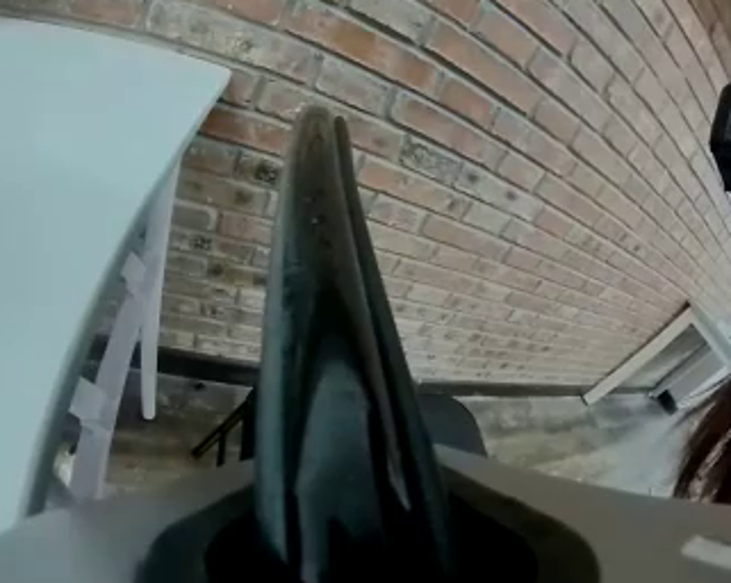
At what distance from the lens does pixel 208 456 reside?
720 millimetres

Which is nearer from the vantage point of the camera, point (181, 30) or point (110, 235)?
point (110, 235)

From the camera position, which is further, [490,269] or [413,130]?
[490,269]

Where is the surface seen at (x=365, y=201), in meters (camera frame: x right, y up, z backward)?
(0.000, 0.160, -0.596)

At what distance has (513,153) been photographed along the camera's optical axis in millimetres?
580

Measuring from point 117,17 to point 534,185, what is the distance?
2.479 feet

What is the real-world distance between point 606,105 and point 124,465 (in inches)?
48.60

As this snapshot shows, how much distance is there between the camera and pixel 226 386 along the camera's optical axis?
2.839 feet

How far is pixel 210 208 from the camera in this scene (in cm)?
54.2

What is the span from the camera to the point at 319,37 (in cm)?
39.5

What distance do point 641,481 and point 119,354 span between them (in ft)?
7.22

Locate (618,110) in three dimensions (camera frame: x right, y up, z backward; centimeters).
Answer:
(50.4, 35.8, -54.3)

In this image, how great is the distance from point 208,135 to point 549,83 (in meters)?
0.57

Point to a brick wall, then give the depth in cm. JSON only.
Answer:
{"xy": [499, 3], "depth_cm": 39.1}

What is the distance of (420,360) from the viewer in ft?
3.35

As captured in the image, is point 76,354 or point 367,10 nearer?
point 76,354

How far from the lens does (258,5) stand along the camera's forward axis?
0.35m

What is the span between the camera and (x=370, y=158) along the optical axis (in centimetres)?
54.0
